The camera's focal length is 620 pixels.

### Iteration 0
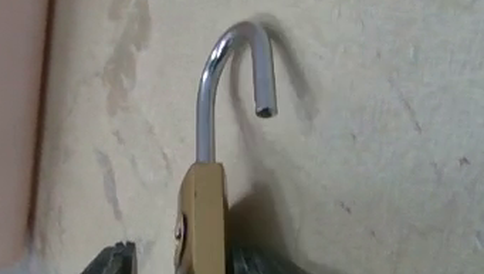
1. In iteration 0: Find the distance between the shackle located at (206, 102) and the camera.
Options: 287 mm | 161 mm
161 mm
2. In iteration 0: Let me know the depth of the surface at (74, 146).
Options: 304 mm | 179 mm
304 mm

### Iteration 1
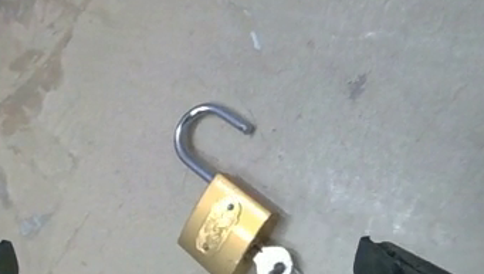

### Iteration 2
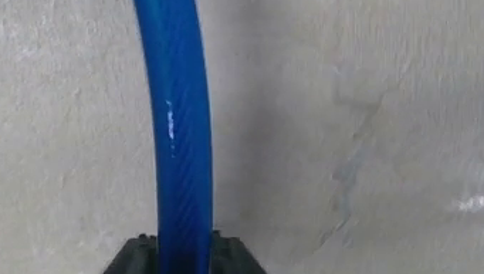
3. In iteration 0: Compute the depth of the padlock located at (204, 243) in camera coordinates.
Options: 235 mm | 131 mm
131 mm
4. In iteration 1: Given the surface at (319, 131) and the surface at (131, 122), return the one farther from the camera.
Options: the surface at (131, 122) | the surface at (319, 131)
the surface at (131, 122)
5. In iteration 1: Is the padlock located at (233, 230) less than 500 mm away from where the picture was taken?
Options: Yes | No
Yes
